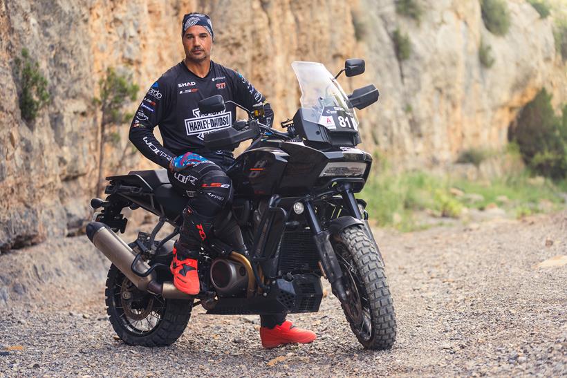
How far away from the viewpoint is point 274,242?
4.92 m

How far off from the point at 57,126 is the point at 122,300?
4.58m

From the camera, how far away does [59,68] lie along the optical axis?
965 centimetres

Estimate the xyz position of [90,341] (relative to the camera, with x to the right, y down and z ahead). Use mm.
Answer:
(-1517, 1199, 5926)

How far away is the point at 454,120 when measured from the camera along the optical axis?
2641 centimetres

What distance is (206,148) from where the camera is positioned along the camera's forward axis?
5.48m

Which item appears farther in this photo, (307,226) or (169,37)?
(169,37)

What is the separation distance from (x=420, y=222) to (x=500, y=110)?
1374 cm

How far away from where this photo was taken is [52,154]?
9312 millimetres

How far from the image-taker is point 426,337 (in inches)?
208

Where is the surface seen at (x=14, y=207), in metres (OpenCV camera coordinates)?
(-2.95, 0.20, 8.28)

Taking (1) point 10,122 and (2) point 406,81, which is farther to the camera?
(2) point 406,81

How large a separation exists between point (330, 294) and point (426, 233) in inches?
283

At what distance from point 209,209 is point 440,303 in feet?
8.69

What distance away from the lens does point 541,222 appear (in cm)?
1240

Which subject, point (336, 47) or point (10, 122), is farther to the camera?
point (336, 47)

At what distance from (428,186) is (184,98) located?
16.2 meters

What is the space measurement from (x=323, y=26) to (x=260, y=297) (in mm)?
16039

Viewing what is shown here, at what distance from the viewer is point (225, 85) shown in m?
5.69

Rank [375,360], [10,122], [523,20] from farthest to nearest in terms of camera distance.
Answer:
1. [523,20]
2. [10,122]
3. [375,360]

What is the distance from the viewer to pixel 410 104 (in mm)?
24734

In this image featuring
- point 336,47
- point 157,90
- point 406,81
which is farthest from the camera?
point 406,81

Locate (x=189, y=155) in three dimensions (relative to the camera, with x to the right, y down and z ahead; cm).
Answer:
(-66, -24, 526)
